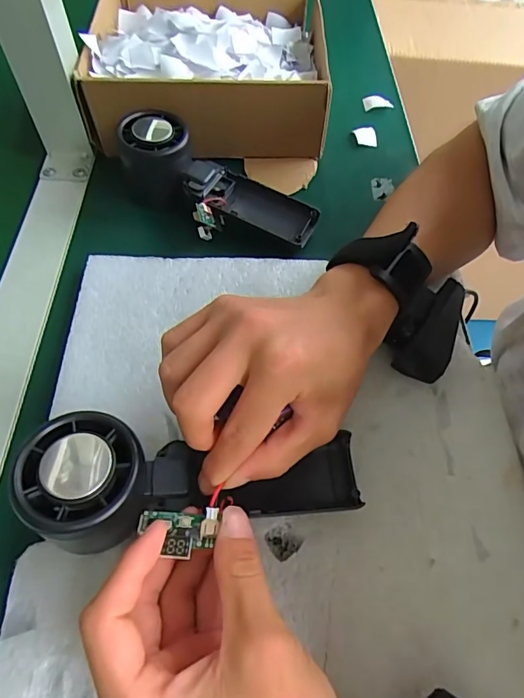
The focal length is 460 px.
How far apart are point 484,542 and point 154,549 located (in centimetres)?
17.7

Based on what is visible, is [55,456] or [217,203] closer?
[55,456]

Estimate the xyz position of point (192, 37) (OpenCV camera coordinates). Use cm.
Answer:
(-5.9, -26.6, 37.9)

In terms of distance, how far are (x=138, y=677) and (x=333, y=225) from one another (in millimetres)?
320

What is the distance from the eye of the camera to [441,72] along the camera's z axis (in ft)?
2.107

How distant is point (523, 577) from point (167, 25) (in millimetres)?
486

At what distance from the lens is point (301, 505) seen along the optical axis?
0.239m

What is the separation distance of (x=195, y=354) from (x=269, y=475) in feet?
0.222

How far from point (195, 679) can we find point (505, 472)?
0.650 feet

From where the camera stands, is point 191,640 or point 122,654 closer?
point 122,654

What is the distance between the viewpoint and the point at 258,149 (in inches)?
15.72

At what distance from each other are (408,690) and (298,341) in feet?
0.570

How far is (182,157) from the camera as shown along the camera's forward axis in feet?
1.132

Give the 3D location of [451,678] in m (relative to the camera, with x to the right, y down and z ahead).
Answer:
(0.090, 0.156, 0.222)

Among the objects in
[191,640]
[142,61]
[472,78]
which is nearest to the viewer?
[191,640]

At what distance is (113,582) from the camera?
0.180 m

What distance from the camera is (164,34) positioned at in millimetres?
389

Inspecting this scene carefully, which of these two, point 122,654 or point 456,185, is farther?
point 456,185

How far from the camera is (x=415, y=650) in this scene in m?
0.228

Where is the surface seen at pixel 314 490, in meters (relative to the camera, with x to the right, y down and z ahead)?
(0.028, 0.074, 0.246)

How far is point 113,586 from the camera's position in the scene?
0.588ft

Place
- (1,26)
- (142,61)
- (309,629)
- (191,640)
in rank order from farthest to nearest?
(142,61)
(1,26)
(309,629)
(191,640)

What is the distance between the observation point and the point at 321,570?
245 millimetres
